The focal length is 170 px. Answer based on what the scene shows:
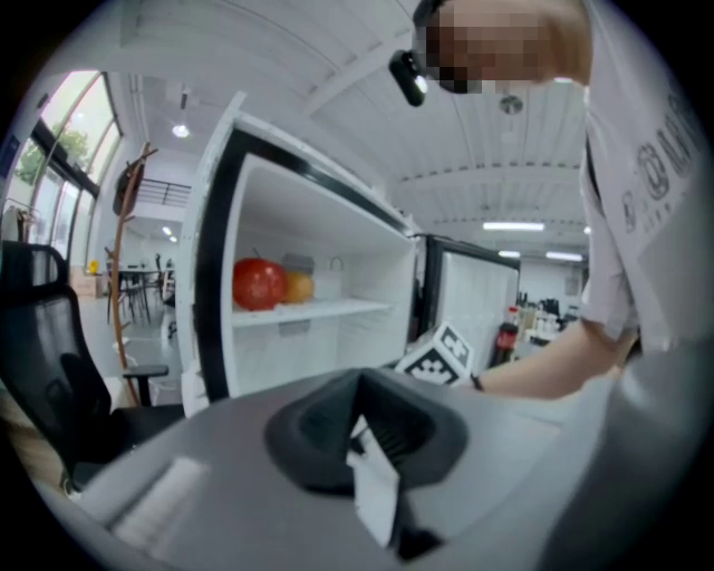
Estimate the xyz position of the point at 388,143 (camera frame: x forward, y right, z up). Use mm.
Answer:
(1727, 402, 1781)

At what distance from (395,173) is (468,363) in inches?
114.37

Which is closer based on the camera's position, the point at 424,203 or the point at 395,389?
the point at 395,389

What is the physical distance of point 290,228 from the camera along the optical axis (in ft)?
0.99

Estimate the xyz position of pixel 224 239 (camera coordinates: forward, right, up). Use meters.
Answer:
(0.113, -0.106, 0.037)

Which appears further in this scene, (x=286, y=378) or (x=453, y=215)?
(x=453, y=215)

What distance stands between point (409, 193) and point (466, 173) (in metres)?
1.05

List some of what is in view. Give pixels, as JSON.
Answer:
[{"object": "office chair", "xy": [44, 367]}]

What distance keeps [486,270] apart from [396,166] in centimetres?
248.8

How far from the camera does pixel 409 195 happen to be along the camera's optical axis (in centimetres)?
284.2

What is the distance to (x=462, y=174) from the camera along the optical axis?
1.93m

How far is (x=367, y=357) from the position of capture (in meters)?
0.45

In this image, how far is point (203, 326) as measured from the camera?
0.10 meters

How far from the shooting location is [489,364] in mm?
452

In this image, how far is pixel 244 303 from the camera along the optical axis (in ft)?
0.62

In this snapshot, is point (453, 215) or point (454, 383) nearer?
point (454, 383)

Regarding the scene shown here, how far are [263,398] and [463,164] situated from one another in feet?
9.50

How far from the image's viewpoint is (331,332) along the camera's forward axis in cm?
49.4
